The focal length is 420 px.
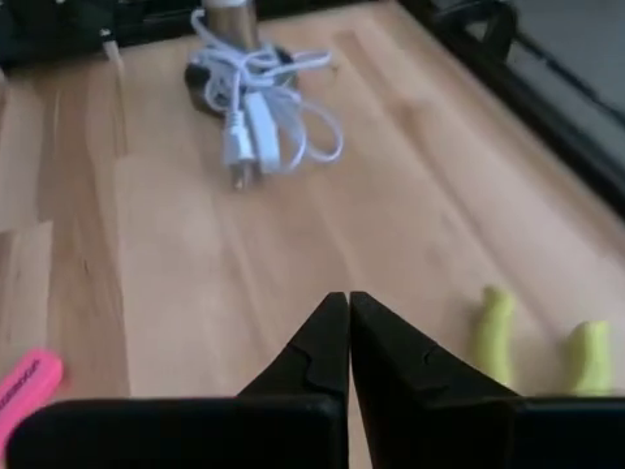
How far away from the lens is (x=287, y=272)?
10.40 inches

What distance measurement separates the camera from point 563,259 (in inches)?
10.45

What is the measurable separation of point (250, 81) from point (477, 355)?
0.246 meters

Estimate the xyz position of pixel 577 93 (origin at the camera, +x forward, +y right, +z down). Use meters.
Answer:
(0.357, 0.226, -0.120)

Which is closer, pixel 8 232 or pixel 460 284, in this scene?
pixel 460 284

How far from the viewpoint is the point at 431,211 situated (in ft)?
0.966

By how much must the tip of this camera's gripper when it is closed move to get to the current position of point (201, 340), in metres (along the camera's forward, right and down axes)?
(0.128, -0.073, 0.040)

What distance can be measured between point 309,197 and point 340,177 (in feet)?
0.101

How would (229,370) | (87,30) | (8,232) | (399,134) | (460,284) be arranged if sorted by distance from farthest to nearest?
(87,30) > (399,134) > (8,232) > (460,284) > (229,370)

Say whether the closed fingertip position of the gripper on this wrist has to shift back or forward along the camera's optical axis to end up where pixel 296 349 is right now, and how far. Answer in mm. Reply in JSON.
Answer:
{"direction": "back", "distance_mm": 36}

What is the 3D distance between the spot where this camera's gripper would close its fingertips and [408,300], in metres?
0.149

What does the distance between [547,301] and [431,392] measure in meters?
0.224

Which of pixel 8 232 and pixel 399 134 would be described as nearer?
pixel 8 232

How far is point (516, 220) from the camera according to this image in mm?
287

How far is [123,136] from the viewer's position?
1.169 ft

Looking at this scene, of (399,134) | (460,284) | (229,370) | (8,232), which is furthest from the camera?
(399,134)

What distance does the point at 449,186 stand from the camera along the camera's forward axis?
1.013 feet

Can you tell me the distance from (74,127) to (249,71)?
0.164 m

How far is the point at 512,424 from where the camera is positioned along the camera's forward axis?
0.036 m

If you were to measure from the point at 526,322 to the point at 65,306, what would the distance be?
27.0 centimetres

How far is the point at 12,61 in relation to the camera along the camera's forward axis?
0.400 meters

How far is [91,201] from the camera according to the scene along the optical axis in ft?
1.012

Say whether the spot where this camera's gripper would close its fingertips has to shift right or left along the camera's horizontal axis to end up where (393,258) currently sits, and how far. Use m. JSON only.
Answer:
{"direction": "right", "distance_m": 0.041}

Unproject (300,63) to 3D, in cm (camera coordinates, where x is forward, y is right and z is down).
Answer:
(39.6, -1.1, -16.0)

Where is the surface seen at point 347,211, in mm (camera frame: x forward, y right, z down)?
(296, 24, -16)

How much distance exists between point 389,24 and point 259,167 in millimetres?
280

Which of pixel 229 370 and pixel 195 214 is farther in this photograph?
pixel 195 214
